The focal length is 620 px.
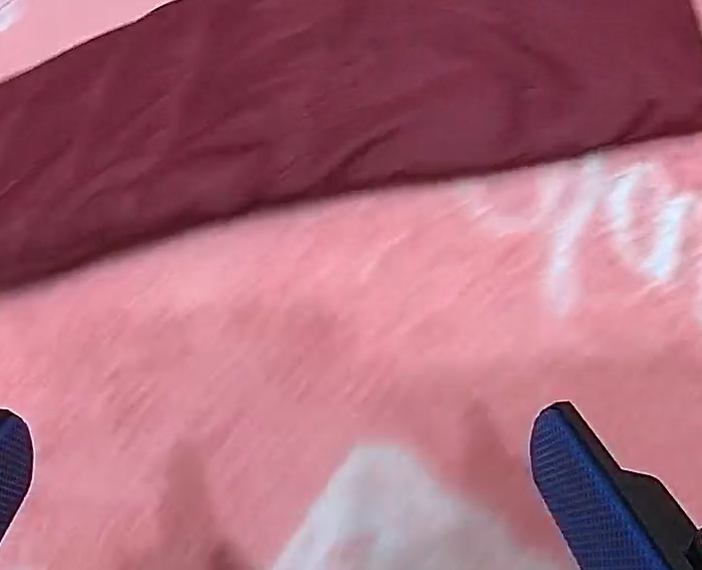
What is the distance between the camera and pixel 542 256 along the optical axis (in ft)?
0.52

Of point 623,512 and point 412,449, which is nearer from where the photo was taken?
point 623,512

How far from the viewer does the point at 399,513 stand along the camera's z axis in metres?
0.14

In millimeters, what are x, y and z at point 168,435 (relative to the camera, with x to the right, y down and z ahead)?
(-53, 45, 172)

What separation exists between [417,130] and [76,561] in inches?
6.61

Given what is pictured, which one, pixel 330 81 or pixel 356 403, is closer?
pixel 356 403

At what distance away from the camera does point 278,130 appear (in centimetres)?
19.5

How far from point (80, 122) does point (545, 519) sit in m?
0.24

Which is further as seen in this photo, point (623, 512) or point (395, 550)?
point (395, 550)

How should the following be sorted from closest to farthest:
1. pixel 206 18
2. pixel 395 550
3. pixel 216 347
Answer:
pixel 395 550 → pixel 216 347 → pixel 206 18

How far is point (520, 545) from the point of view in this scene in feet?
0.42

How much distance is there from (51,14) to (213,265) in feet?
0.94

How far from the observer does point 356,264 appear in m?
0.17

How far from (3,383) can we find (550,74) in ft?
0.73

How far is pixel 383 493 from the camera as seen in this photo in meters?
0.14

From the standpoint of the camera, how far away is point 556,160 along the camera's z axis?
0.553 feet

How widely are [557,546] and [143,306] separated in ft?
0.48

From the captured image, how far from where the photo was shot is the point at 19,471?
100mm

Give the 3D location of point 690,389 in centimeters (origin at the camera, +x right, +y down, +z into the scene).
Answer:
(8.0, 2.5, 12.9)

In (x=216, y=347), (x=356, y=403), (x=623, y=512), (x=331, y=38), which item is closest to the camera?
(x=623, y=512)

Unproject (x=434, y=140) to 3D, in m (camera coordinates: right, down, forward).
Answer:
(0.025, -0.042, 0.177)

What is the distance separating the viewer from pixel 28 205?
23.8cm

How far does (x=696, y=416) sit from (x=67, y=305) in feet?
0.68
